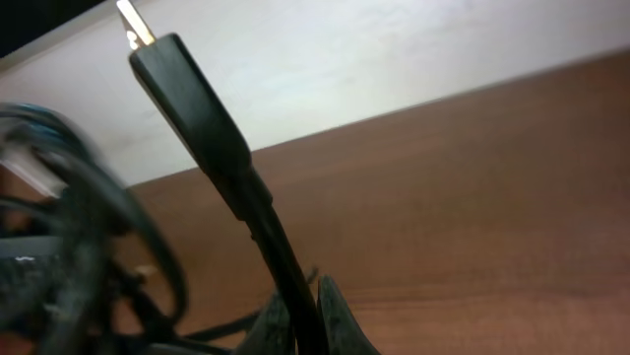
Depth of pixel 436,179 minus depth of pixel 492,320? [inches] Digits only.
6.5
Could you estimate how far pixel 390,142 is from the camera? [inches] Digits only.
23.8
Is pixel 450,45 located more distant from the camera compared to pixel 436,202?
Yep
How far does the camera sit from pixel 240,117? [inches] Digits only.
28.2
